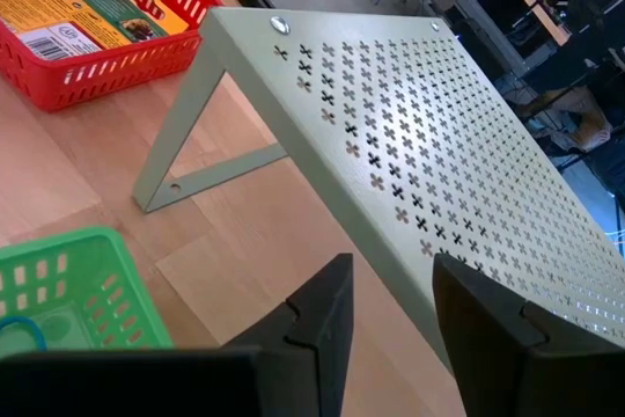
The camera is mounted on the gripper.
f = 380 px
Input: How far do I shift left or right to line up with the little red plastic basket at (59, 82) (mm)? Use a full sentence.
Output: The side-to-side move that centers the gripper on the little red plastic basket is 183 millimetres to the left.
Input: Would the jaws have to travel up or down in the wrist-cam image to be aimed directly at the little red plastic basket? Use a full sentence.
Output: In my own camera frame, to point at the little red plastic basket I have to go up.
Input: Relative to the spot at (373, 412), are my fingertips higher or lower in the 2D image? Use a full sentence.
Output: The fingertips are higher in the 2D image.
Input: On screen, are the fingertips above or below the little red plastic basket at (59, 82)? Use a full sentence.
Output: In the photo, the fingertips are below the little red plastic basket at (59, 82).
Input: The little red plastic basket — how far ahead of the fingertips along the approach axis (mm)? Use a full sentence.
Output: The forward offset of the little red plastic basket from the gripper's fingertips along the tool axis is 127 millimetres.
